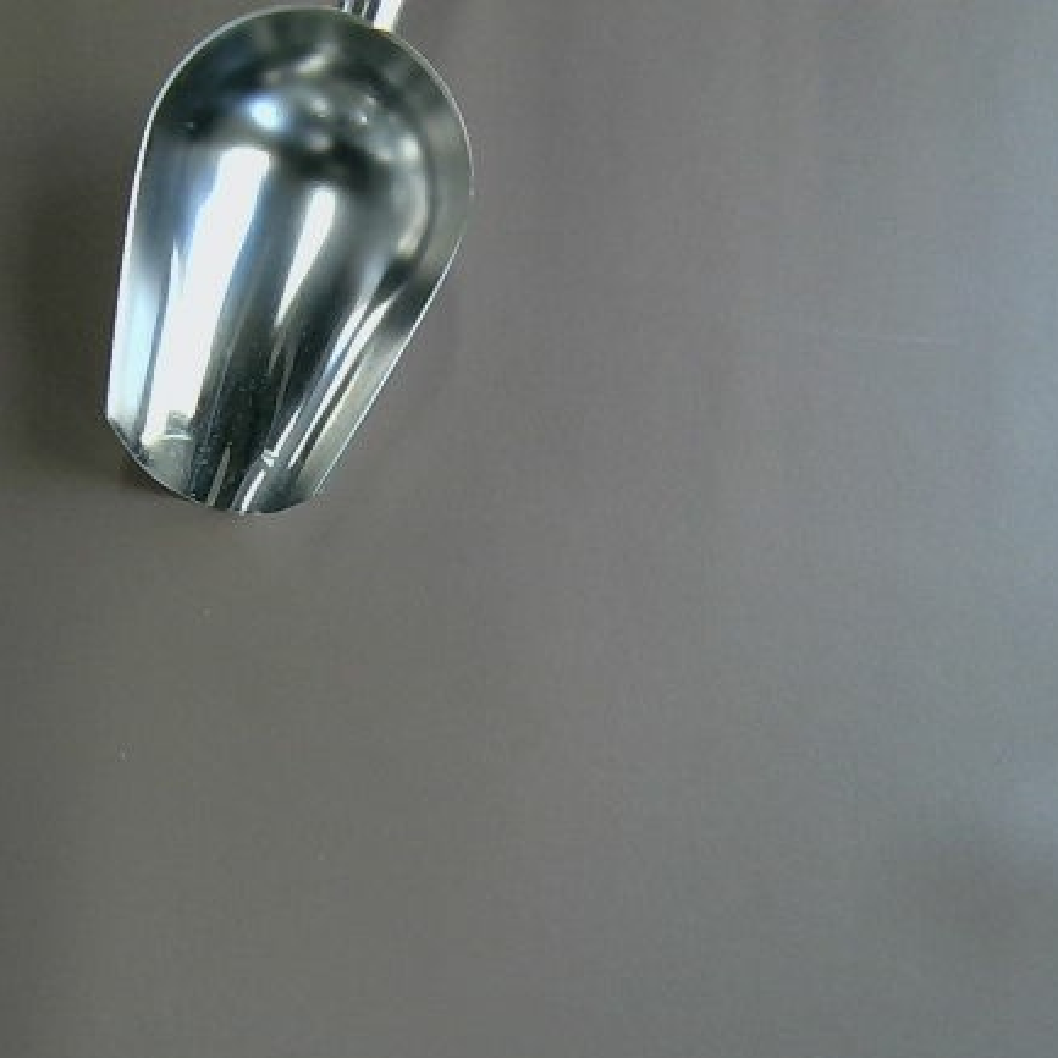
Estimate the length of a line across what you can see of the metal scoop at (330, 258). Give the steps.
Actual span ≈ 9.4 cm
Edges: (130, 223), (441, 278)
Span in the image = √((441 − 130)² + (278 − 223)²) = 316 px
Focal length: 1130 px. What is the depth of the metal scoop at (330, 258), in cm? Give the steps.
Distance from the camera = focal length × actual span ÷ span in the image = 1130 × 9.4 ÷ 316 = 33.6 cm
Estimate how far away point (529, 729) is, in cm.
36.7
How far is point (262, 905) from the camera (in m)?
0.35
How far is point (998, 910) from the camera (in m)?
0.38
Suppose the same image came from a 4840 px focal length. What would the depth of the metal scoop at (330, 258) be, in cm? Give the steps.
Distance from the camera = focal length × actual span ÷ span in the image = 4840 × 9.4 ÷ 316 = 144.0 cm
